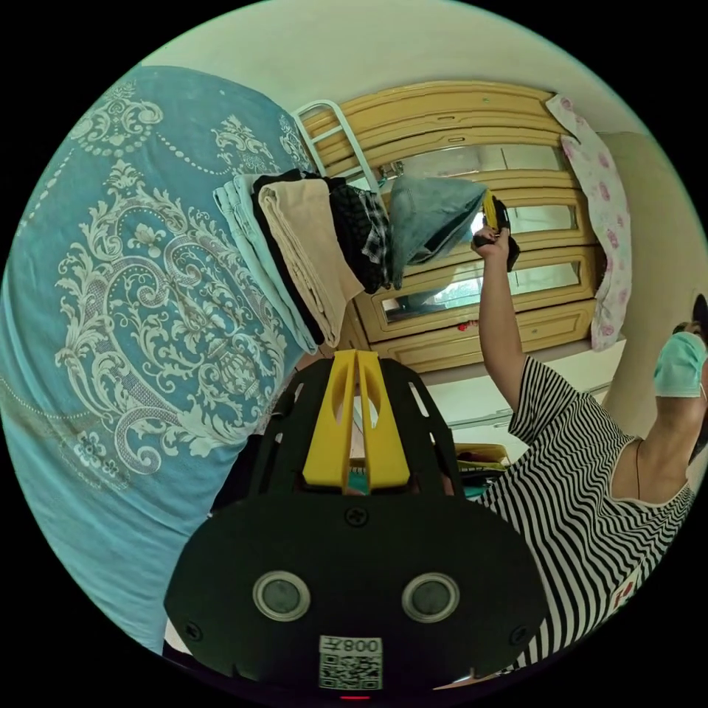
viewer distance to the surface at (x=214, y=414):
11 inches
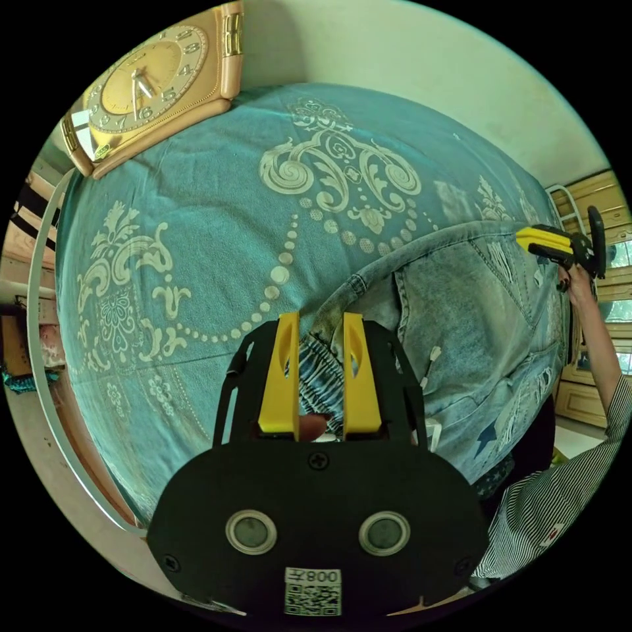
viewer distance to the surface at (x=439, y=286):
9 inches
